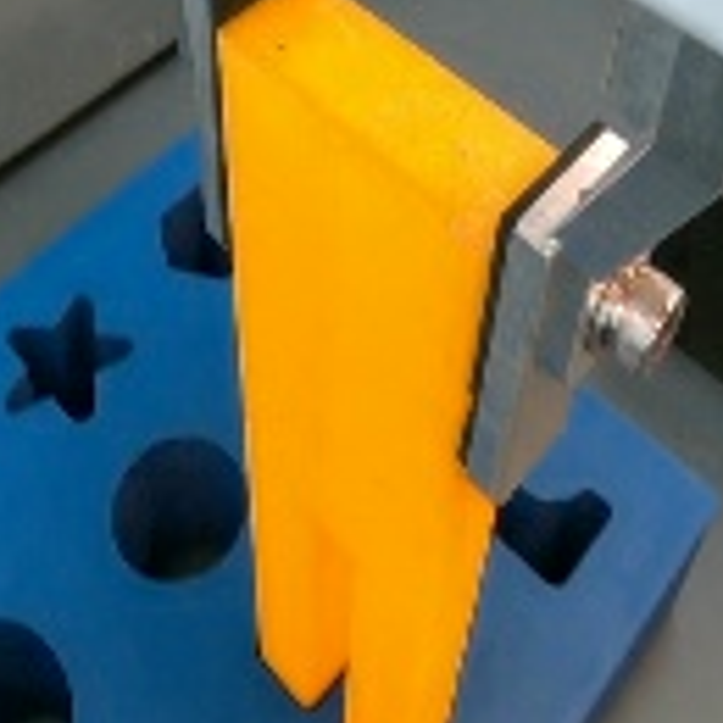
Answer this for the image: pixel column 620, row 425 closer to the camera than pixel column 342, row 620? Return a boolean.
false
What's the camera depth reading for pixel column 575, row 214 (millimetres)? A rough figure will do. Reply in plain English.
Estimated at 107 mm.
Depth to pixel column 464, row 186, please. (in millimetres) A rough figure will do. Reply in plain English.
That's 116 mm.
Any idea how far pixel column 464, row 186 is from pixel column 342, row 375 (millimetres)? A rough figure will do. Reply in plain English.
38 mm or so.
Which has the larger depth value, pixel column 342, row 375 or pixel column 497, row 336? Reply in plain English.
Pixel column 342, row 375 is further.
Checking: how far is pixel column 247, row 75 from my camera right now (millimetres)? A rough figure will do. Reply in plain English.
130 mm.
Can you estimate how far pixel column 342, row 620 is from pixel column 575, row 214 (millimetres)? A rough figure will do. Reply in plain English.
The distance is about 125 mm.
